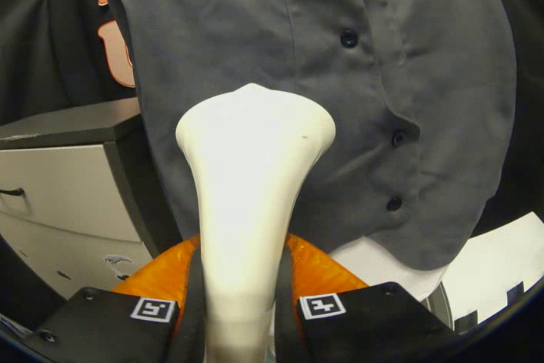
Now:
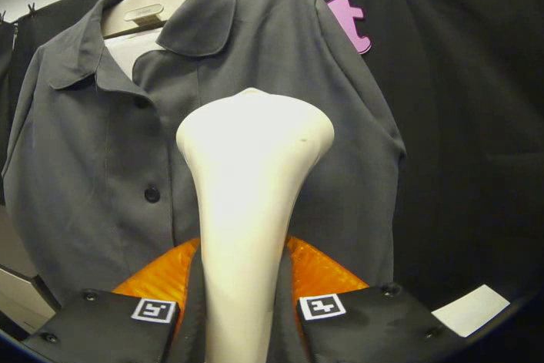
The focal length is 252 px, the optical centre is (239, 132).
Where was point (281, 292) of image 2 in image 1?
on the gripper
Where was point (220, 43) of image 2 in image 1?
out of view
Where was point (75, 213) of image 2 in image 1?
out of view
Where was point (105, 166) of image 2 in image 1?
out of view
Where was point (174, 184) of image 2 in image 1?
out of view
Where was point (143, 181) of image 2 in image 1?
out of view
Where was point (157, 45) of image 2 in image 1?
out of view
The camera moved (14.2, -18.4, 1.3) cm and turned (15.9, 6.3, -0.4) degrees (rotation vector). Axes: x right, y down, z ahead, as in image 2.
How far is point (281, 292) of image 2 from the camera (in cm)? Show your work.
In image 1: it moves with the camera, so can't triangulate
Estimated depth ≈ 7.5 cm
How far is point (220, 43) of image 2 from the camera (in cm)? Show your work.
In image 1: out of view, so can't triangulate
Estimated depth ≈ 22.3 cm
